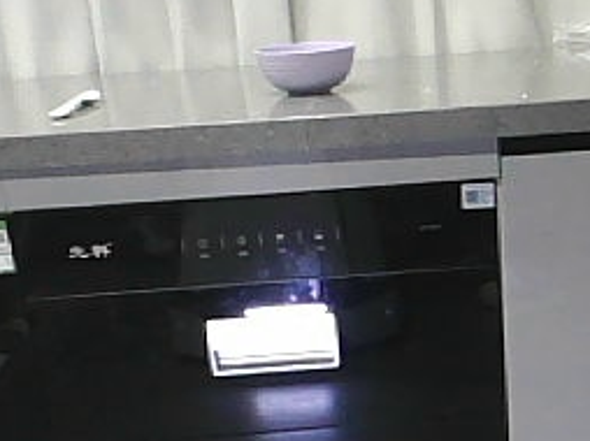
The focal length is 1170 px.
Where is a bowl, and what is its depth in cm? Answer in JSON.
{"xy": [298, 66], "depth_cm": 148.6}
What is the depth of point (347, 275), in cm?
144.8
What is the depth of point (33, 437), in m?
1.503
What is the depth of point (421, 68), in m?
1.759
